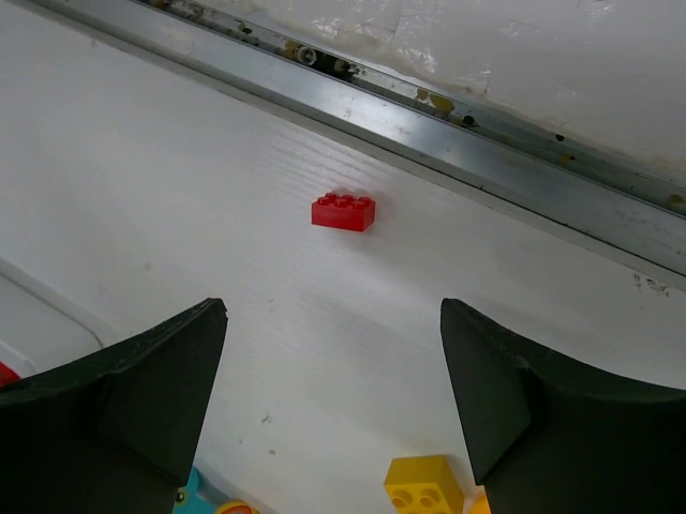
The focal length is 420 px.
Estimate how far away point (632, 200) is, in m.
0.148
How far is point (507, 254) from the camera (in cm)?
17.0
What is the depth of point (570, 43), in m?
0.135
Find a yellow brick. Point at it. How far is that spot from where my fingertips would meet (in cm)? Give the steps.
Where the fingertips would meet: at (329, 308), depth ≈ 14.9 cm
Yellow brick: at (420, 484), depth ≈ 21.2 cm
Forward = object depth − fingertip depth = 21.2 − 14.9 = 6.3 cm
Right of the fingertips ≈ 4.4 cm
Down from the fingertips ≈ 9.6 cm
Distance = √(forward² + right² + down²) = √(6.3² + 4.4² + 9.6²) = 12.3 cm
